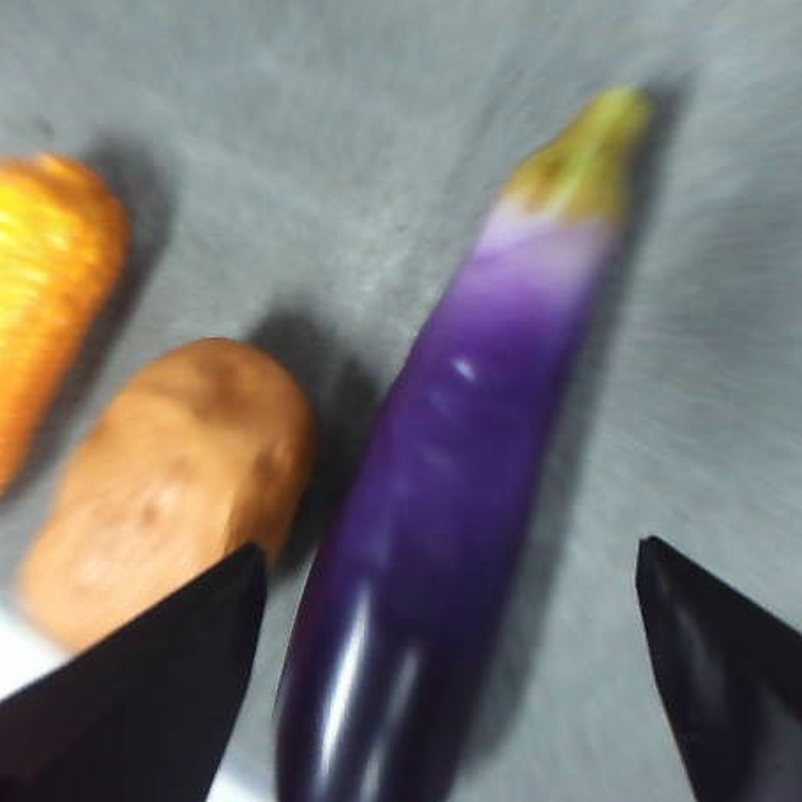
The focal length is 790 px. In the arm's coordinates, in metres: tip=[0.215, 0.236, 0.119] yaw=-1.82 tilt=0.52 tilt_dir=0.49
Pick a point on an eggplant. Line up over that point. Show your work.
Eggplant: pixel (454, 486)
Where the gripper would land: (577, 490)
Error right in the image ≈ -0.019 m
Error up in the image ≈ 0.005 m
Image right, in the arm's axes = (cos(yaw), sin(yaw)) = (cos(-1.82), sin(-1.82)) = (-0.247, -0.969)
Image up, in the arm's axes = (-sin(yaw), cos(yaw)) = (0.969, -0.247)
Move = error right * image right + error up * image up = -0.019 * (-0.247, -0.969) + 0.005 * (0.969, -0.247) = (0.010, 0.017) m
Target = tip + move = (0.215, 0.236) + (0.010, 0.017) = (0.225, 0.253) m
Distance to move = sqrt(0.010^2 + 0.017^2) = 0.01972 m
Already lined up (within 0.02 m)? 0.01972 < 0.02, so yes
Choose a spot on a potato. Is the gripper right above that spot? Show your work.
Potato: pixel (181, 486)
Where the gripper would land: (577, 490)
Error right in the image ≈ -0.086 m
Error up in the image ≈ 0.002 m
Image right, in the arm's axes = (cos(yaw), sin(yaw)) = (cos(-1.82), sin(-1.82)) = (-0.247, -0.969)
Image up, in the arm's axes = (-sin(yaw), cos(yaw)) = (0.969, -0.247)
Move = error right * image right + error up * image up = -0.086 * (-0.247, -0.969) + 0.002 * (0.969, -0.247) = (0.023, 0.083) m
Target = tip + move = (0.215, 0.236) + (0.023, 0.083) = (0.238, 0.319) m
Distance to move = sqrt(0.023^2 + 0.083^2) = 0.086 m
Lined up (within 0.02 m)? 0.086 >= 0.02, so no
